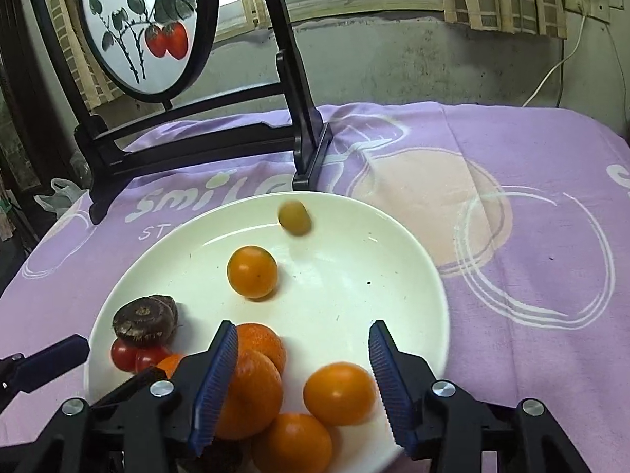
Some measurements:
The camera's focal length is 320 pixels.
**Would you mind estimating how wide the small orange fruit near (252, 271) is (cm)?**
3.9 centimeters, roughly.

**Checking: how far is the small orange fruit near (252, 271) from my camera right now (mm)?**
About 220 millimeters from the camera.

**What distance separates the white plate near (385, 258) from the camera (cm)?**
It's roughly 22.3 centimeters from the lens.

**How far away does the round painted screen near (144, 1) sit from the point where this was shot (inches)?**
Somewhere near 9.1 inches.

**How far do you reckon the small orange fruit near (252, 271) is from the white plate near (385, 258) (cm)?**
Just about 9.5 centimeters.

